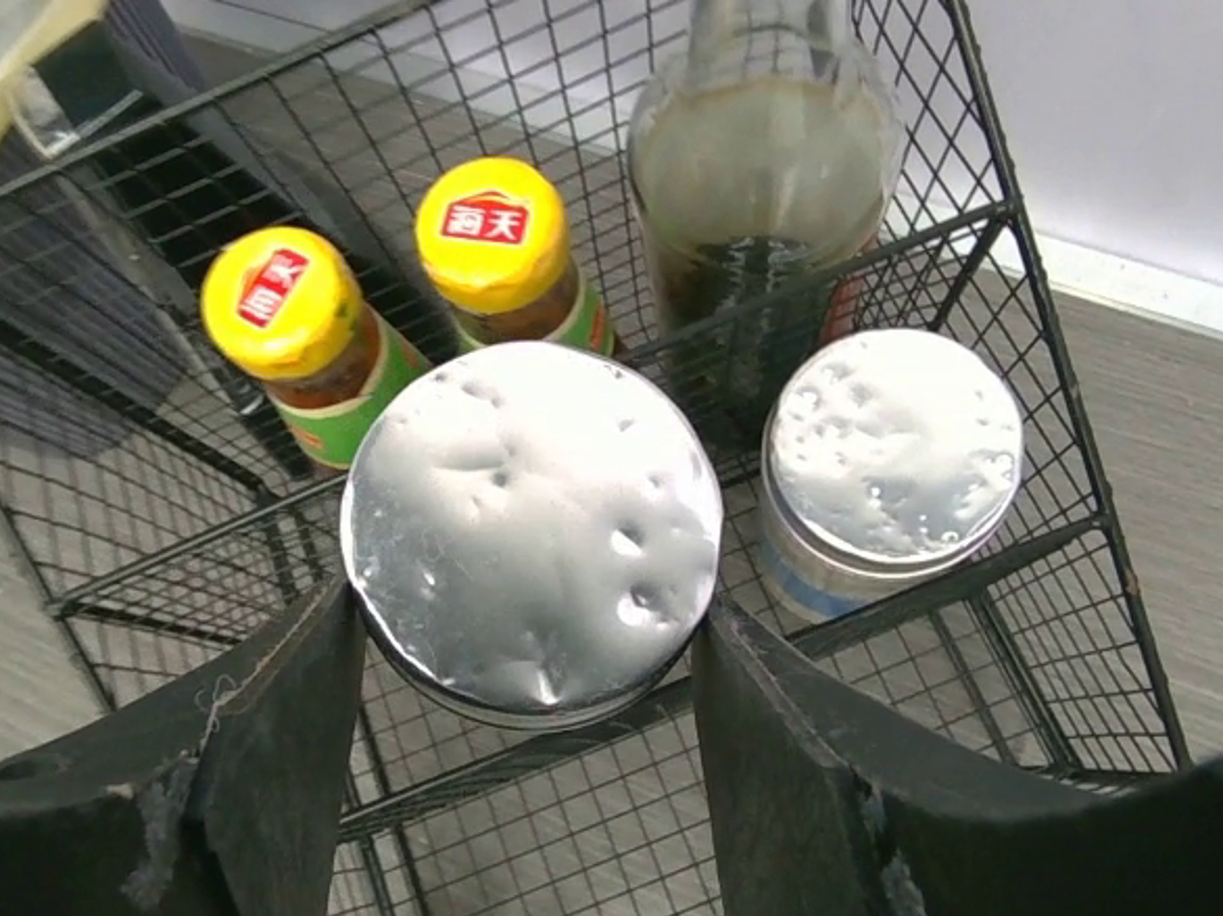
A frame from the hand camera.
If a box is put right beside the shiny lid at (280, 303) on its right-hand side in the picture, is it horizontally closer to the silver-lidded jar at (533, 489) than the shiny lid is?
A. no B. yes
B. yes

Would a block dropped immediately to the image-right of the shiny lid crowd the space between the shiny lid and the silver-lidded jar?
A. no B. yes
B. yes

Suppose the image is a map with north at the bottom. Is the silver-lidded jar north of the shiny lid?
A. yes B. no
A. yes

